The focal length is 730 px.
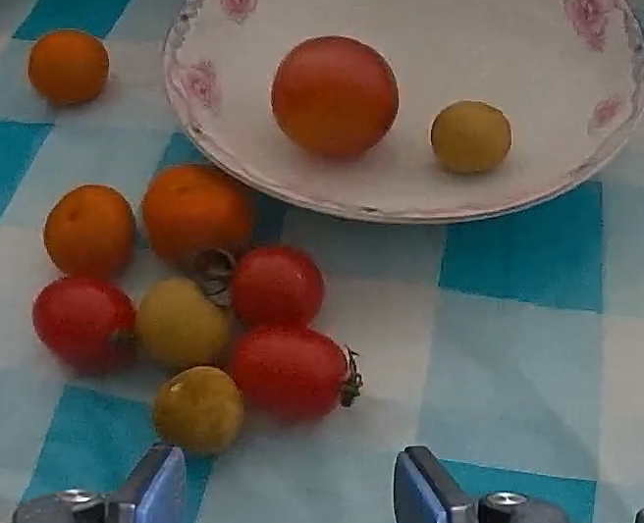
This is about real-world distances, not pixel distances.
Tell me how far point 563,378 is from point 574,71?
0.124m

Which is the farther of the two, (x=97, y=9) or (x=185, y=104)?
(x=97, y=9)

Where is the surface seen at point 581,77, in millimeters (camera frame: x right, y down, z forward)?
(99, -71, 261)

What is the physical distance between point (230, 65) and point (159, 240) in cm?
8.9

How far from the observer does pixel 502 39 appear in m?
0.284

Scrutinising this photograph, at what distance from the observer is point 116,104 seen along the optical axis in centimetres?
29.4

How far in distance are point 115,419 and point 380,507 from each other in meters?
0.084

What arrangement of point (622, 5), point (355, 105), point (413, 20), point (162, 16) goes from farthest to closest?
1. point (162, 16)
2. point (413, 20)
3. point (622, 5)
4. point (355, 105)

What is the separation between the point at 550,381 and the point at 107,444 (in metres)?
0.135

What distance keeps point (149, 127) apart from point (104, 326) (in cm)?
10.6

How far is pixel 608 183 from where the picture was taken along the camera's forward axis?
0.251 m

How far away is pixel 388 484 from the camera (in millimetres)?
197

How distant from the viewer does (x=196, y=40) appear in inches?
10.77

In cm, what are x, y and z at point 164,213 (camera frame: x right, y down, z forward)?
(-4.9, -1.5, 22.6)

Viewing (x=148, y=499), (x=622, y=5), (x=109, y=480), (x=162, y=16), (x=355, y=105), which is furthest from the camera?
(x=162, y=16)

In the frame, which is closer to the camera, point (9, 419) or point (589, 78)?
point (9, 419)

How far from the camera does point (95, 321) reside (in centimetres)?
20.8

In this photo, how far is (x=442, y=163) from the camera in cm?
25.0

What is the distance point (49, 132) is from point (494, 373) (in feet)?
0.660

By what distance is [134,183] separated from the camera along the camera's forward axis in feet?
0.879

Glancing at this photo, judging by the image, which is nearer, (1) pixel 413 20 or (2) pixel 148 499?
(2) pixel 148 499

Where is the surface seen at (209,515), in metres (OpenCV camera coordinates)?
(-0.031, 0.071, 0.195)

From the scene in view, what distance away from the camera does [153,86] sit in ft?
0.981
